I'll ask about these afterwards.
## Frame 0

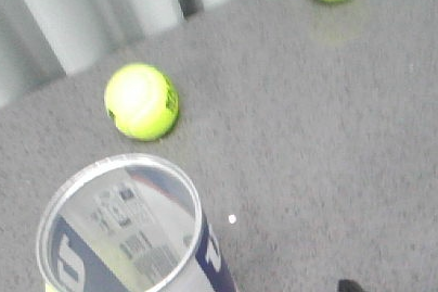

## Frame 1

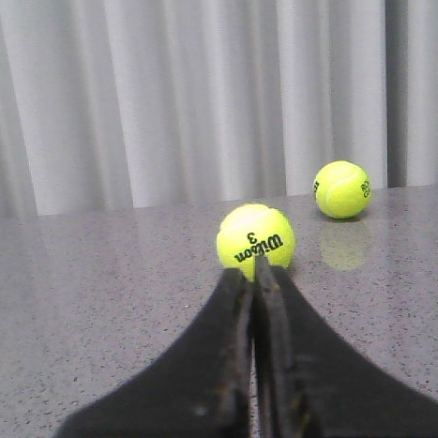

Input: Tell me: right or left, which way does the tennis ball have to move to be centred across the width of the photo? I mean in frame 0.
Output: right
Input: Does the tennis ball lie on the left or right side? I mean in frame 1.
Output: right
